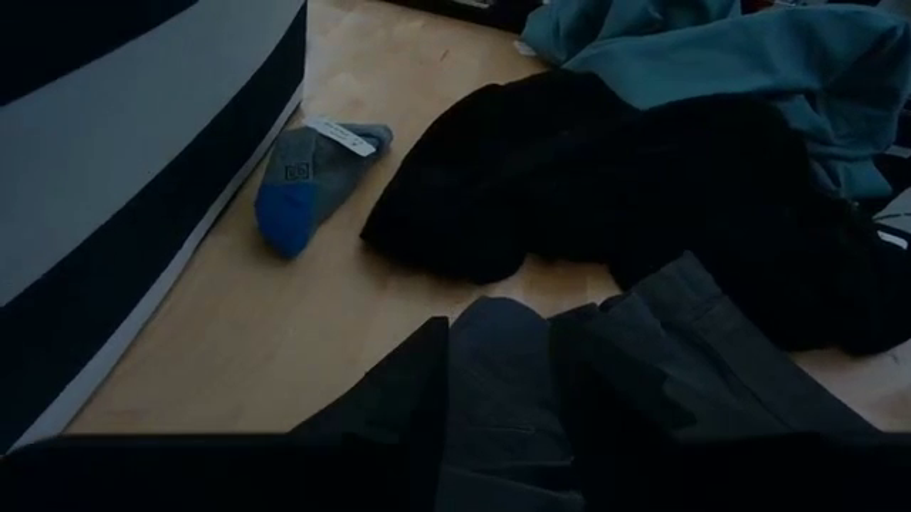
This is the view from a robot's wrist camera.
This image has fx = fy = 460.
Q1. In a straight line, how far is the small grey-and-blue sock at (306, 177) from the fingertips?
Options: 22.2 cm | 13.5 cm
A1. 22.2 cm

